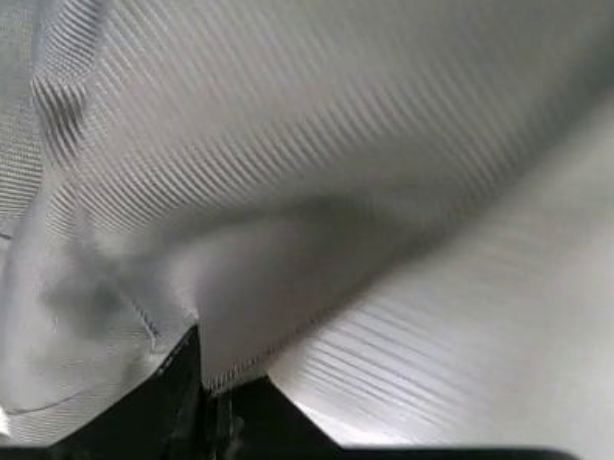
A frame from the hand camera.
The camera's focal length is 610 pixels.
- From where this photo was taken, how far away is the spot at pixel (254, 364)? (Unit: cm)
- 11.6 cm.
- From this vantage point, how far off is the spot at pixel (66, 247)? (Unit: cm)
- 15.0 cm.
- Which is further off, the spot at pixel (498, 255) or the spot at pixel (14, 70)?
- The spot at pixel (14, 70).
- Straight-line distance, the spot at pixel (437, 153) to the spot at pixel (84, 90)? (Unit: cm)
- 6.9 cm.
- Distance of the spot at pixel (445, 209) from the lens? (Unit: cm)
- 10.6 cm.
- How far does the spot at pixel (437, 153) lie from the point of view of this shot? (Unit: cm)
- 10.0 cm.
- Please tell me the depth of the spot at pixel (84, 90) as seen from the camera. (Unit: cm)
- 11.9 cm.
